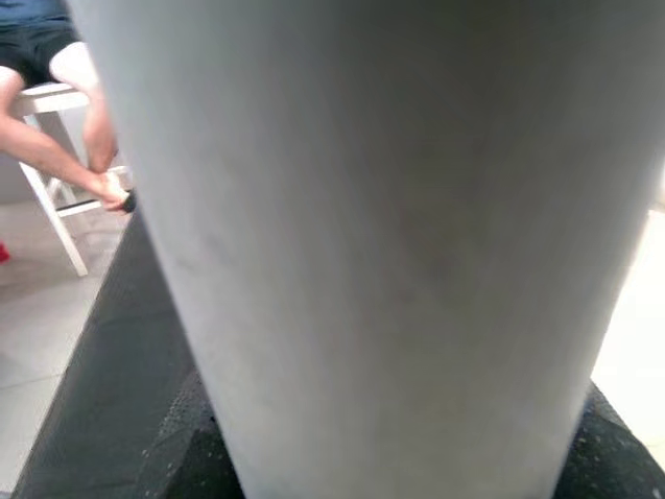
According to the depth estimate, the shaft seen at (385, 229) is 1.6 inches from the camera.
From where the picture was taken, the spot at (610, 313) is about 2.1 inches away.
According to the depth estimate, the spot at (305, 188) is 1.6 inches from the camera.
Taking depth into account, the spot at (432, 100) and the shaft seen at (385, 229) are 0.5 inches apart.
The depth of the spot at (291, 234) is 1.7 inches.
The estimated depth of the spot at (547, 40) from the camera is 1.3 inches.
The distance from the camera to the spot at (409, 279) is 1.7 inches.
